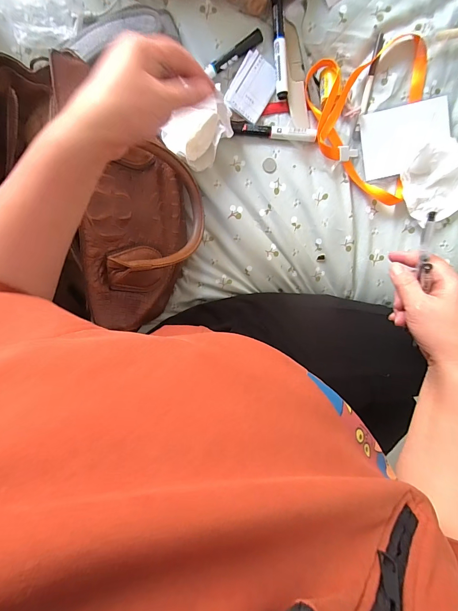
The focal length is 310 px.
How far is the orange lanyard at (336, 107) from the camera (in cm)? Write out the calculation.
Edge pixels: (396, 36), (395, 205)
Physical size ~ 23.7 cm
Size in pixels = sqrt((396 - 395)**2 + (205 - 36)**2) = 169 px
Depth = focal length * physical size / size in pixels = 310 * 23.7 / 169 = 43.5 cm
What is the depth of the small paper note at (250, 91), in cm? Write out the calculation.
Edge pixels: (267, 61), (237, 115)
Physical size ~ 8.5 cm
Size in pixels = sqrt((267 - 237)**2 + (115 - 61)**2) = 62 px
Depth = focal length * physical size / size in pixels = 310 * 8.5 / 62 = 42.5 cm
